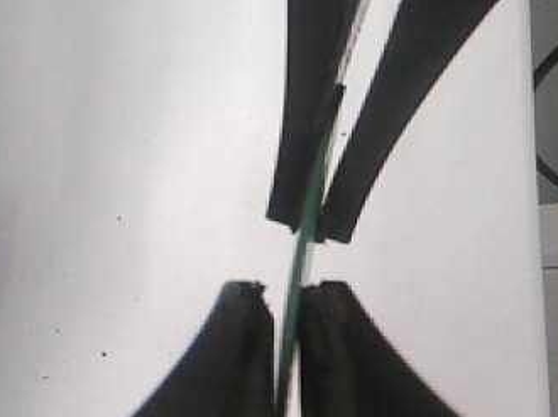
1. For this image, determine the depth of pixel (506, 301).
Estimated at 326 mm.
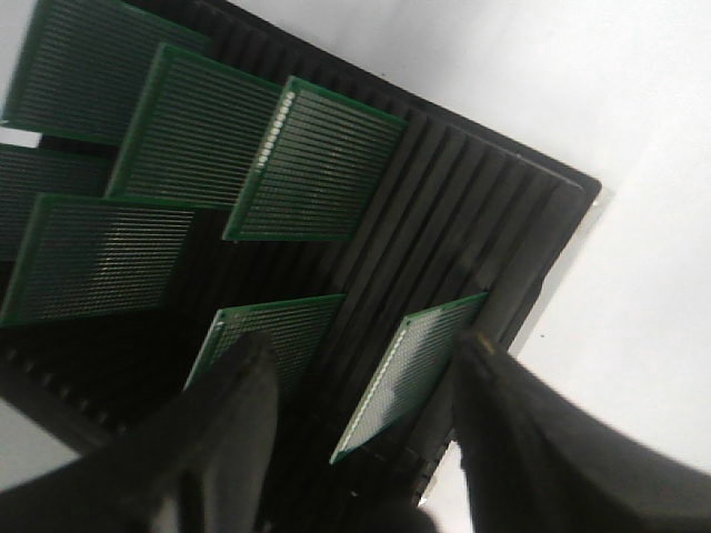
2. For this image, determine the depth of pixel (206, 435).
Estimated at 79 mm.
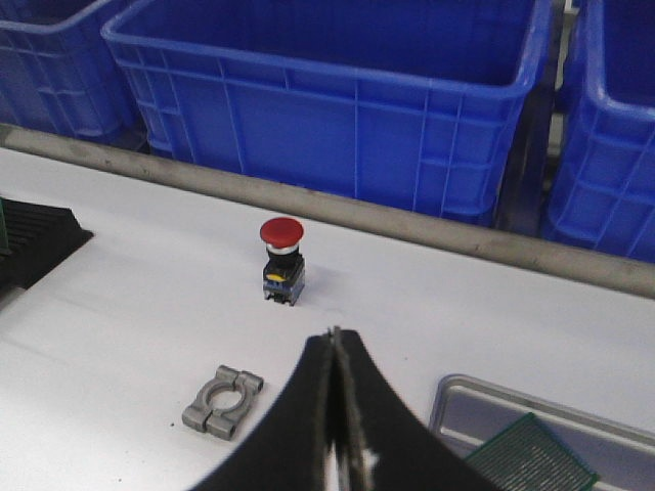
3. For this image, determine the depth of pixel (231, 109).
Estimated at 526 mm.
